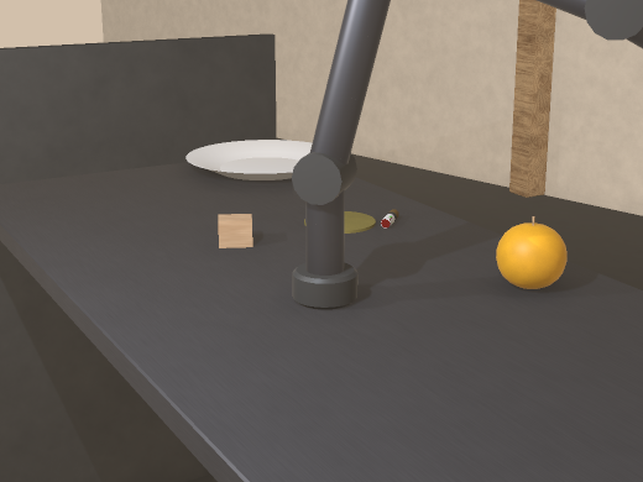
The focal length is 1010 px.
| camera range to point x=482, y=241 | 1.32m. |
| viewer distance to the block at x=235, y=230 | 1.30m. |
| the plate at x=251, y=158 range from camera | 1.78m. |
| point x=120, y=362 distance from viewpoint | 1.00m. |
